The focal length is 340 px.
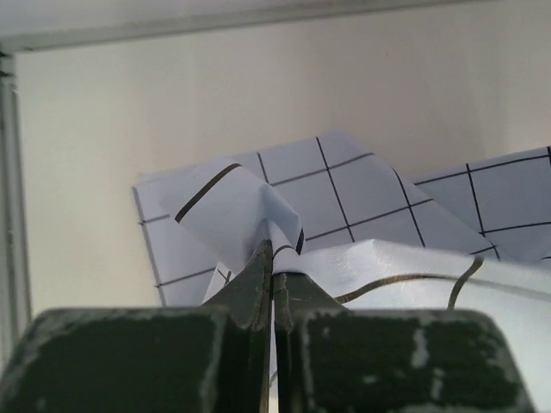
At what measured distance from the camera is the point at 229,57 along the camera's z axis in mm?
468

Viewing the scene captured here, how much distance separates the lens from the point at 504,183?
1.422ft

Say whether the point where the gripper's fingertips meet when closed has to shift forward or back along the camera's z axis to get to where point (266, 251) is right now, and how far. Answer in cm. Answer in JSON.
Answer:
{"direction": "back", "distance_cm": 2.3}

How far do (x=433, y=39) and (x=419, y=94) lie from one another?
0.309ft

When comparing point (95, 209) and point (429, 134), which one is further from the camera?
point (429, 134)

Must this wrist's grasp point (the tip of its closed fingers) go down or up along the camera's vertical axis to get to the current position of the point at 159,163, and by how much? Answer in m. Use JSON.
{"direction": "up", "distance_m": 0.076}

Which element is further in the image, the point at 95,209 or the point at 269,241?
the point at 95,209

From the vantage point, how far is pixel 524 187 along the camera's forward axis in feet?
1.395

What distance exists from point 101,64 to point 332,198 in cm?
36.4

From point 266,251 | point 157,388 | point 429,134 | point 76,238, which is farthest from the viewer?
point 429,134

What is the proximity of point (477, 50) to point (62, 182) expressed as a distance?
61.2cm

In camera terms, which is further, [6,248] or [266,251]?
[6,248]

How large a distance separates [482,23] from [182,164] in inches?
19.43

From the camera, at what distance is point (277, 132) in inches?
17.87

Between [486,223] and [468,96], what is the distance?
0.611 ft

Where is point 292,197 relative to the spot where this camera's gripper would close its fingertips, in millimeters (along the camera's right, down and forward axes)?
(21, -31, 291)

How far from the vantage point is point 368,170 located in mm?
449

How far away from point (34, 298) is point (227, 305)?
0.439m

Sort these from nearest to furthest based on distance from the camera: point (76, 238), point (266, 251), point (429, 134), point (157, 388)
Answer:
point (157, 388) < point (266, 251) < point (76, 238) < point (429, 134)

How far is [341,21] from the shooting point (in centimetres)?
48.8

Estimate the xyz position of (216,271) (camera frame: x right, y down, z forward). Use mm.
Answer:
(-77, 81, 420)

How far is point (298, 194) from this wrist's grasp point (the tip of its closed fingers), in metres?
0.296

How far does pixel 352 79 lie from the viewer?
0.473 m

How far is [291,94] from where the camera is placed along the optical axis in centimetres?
46.4

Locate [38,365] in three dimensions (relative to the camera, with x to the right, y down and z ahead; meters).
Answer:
(-0.022, 0.015, 0.031)

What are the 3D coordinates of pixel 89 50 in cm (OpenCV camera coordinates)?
(-26.0, -21.6, 45.7)

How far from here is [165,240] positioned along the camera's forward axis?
16.65 inches
